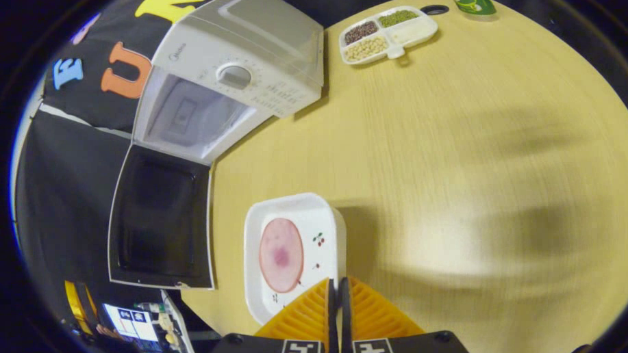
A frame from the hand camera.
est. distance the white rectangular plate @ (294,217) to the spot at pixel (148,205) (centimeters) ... 41.9
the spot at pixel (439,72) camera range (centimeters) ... 19.5
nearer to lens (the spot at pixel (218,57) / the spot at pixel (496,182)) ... spot at pixel (496,182)
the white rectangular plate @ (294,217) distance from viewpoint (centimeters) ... 20.9
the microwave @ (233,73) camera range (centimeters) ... 22.5
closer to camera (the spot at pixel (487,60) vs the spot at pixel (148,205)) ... spot at pixel (487,60)
